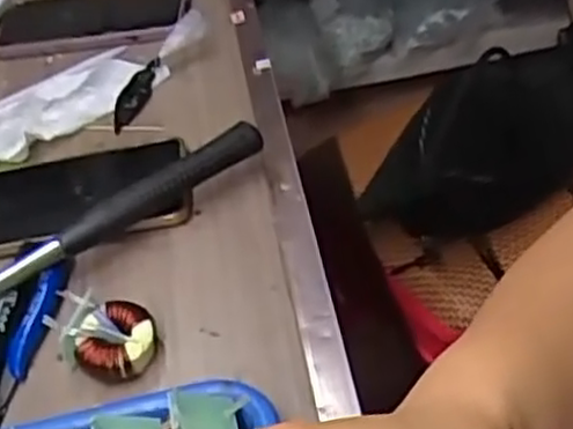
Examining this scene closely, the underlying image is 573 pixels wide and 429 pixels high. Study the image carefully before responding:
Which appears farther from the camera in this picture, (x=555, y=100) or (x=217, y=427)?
(x=555, y=100)

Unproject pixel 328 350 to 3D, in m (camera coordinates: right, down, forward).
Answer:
(0.021, 0.068, 0.409)

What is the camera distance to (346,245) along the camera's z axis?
0.746 m

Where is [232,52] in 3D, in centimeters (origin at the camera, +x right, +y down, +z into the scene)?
(-4.2, -12.5, 62.7)

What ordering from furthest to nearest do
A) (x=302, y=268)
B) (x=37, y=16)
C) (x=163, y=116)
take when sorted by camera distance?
(x=37, y=16)
(x=163, y=116)
(x=302, y=268)

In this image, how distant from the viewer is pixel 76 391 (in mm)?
419

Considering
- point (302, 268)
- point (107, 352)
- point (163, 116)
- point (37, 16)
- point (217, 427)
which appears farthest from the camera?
point (37, 16)

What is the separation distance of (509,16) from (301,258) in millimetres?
1295

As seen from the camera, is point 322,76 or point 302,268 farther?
point 322,76

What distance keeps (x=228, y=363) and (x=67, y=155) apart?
0.711 feet

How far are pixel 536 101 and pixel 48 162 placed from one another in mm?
431

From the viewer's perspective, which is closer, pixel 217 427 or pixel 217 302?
pixel 217 427

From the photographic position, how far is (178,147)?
0.546 metres

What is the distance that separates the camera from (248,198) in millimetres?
499

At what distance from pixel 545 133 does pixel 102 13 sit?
408 millimetres

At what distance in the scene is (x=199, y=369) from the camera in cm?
41.3

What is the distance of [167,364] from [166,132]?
0.188 metres

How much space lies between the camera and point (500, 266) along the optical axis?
2.315 ft

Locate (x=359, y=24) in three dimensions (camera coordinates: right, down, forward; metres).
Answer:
(0.138, -0.360, 1.551)

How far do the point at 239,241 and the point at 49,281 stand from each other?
108 mm

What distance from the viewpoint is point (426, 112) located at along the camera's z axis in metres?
0.715

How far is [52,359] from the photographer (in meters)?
0.425

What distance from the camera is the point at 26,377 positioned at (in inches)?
16.58
